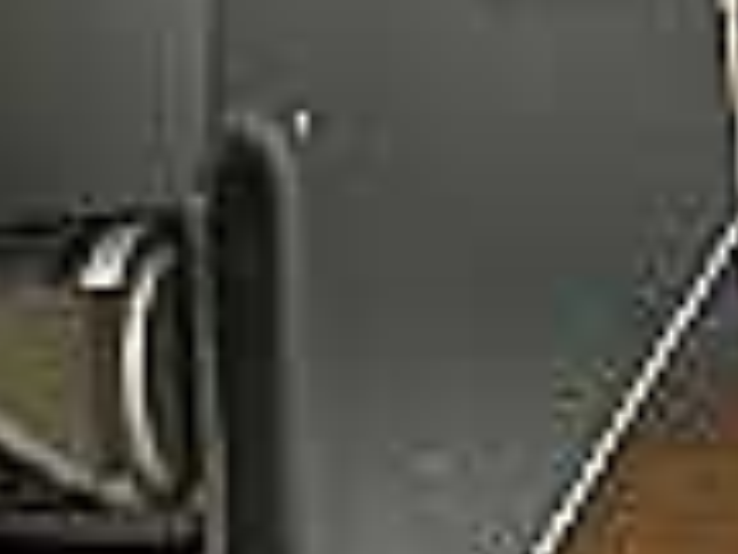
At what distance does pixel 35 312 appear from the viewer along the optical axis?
1.012 feet

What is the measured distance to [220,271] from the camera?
0.412m

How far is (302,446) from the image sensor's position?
0.403m

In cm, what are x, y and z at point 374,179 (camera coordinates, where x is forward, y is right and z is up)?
(41.7, 0.1, 4.4)

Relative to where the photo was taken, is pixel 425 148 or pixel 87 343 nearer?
pixel 87 343

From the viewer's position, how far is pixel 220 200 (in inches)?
16.32

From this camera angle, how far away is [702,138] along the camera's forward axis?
40.2 centimetres

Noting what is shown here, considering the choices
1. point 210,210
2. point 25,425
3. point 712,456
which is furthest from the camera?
point 712,456

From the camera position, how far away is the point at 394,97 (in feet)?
1.386

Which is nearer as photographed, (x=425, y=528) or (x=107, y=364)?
(x=107, y=364)

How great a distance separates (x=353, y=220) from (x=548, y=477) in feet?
0.446

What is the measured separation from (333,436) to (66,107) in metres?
0.240

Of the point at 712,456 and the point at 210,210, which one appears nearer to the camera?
the point at 210,210

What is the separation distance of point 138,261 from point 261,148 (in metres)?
0.095

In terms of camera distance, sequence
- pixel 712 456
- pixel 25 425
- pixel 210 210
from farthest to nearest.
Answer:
pixel 712 456, pixel 210 210, pixel 25 425

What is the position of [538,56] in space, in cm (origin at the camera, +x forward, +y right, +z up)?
(41.6, 7.3, 9.7)

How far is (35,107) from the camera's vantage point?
502 mm

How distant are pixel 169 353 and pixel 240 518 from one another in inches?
3.44

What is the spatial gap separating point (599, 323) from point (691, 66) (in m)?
0.115

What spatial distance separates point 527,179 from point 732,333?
108 mm

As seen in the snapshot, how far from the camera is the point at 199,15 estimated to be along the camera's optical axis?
0.478 metres

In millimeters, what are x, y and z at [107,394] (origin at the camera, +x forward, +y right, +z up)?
(335, -97, -44)

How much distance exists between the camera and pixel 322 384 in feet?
1.330
